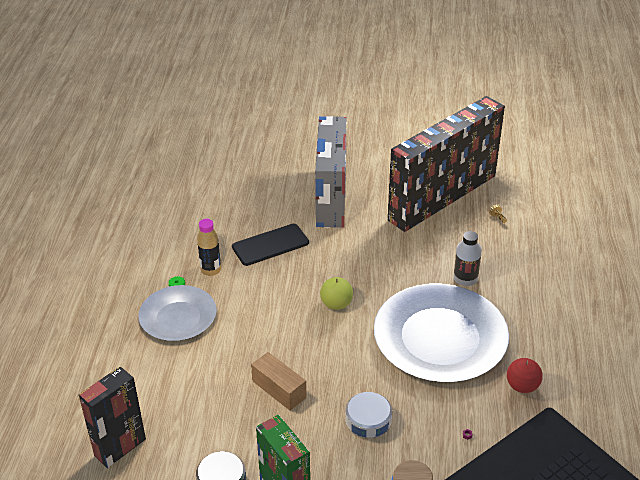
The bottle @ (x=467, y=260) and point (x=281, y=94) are 0.84 m apart.
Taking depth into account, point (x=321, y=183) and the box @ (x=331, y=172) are 0.04 m apart.
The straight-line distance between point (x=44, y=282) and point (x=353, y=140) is 0.84 m.
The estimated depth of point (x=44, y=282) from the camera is 2.12 m.
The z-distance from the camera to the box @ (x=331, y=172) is 2.15 m.
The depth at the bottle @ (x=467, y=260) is 2.06 m.
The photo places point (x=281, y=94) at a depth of 2.66 m.
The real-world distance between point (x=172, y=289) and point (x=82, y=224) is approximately 0.33 m.
